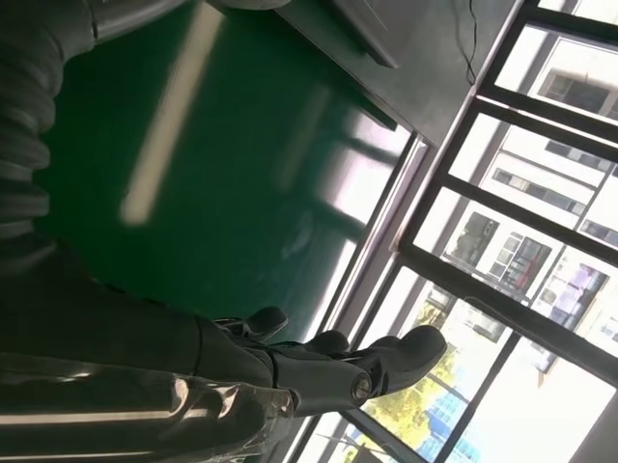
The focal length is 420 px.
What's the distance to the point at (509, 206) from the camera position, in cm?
225.0 cm
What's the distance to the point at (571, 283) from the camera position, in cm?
207.9 cm
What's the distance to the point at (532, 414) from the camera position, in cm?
209.4 cm
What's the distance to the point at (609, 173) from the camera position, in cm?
203.6 cm
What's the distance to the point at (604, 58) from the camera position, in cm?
207.4 cm
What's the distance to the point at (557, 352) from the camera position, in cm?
205.1 cm
